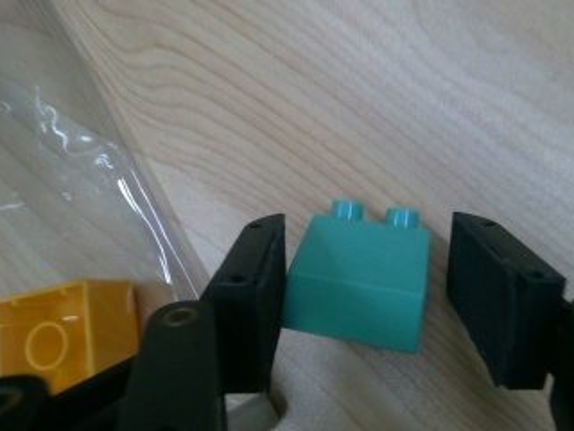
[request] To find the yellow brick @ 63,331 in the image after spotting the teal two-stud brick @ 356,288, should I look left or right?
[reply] left
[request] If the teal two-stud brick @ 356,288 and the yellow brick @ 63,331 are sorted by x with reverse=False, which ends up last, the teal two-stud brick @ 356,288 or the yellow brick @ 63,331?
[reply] the teal two-stud brick
